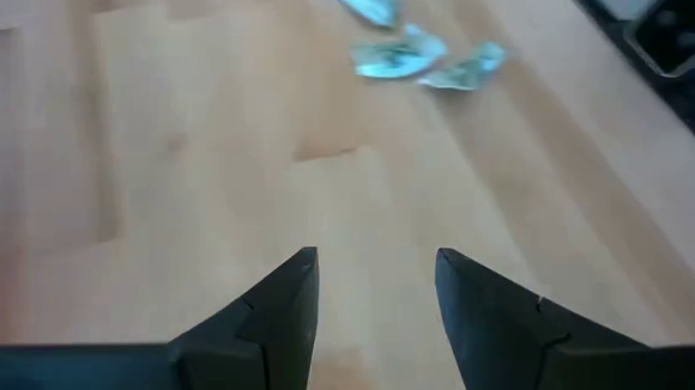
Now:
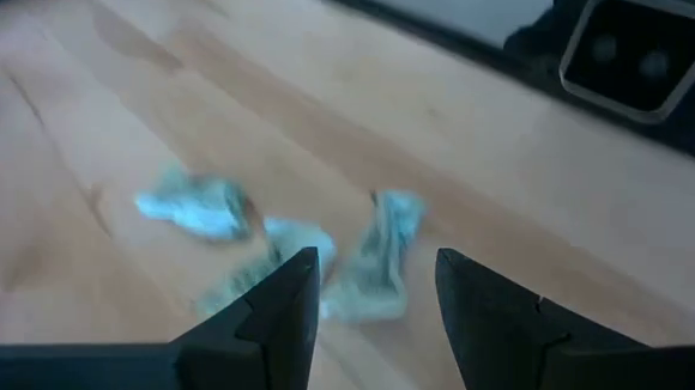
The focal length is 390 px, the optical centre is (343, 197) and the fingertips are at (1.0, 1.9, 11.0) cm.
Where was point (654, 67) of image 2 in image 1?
[687, 41]
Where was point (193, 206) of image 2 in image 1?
out of view
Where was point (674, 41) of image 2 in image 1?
out of view
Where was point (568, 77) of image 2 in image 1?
[633, 34]
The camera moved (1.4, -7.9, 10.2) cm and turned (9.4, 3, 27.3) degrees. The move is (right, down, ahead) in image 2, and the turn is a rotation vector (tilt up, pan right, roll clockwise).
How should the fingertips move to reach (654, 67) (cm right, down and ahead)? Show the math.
In image 1: (687, 41)
Lens distortion: small
Corrected for the turn = (687, 41) rotated by (-9.4, -3, -27.3) degrees = (547, -5)
Shift in x = 547 - 654 = -107 px
Pixels from centre = 547 - 343 = 204 px
Depth = (focal length · move right - pixels from centre · move ahead) / shift = (390 · 1.4 - 204 · 10.2) / (-107) = (546 - 2080.8) / (-107) = -1534.8 / (-107) = 14.3 cm
Right of the camera ≈ 11.6 cm
Down from the camera ≈ -4.8 cm
From the fingertips = (right, down, depth) - fingertips = (11.6, -4.8, 14.3) - (1.0, 1.9, 11.0) = (10.6, -6.7, 3.3) cm
Between the fingers? no
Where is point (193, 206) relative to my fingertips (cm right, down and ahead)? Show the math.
In image 1: out of view, so can't triangulate
Estimated depth ≈ 16.1 cm
Right of the camera = (x - centre x) · depth / focal length = (193 - 343) · 16.1 / 390 = -6.2 cm
Down from the camera = (y - centre y) · depth / focal length = (206 - 197) · 16.1 / 390 = 0.4 cm
From the fingertips = (right, down, depth) - fingertips = (-6.2, 0.4, 16.1) - (1.0, 1.9, 11.0) = (-7.2, -1.5, 5.1) cm
Between the fingers? no
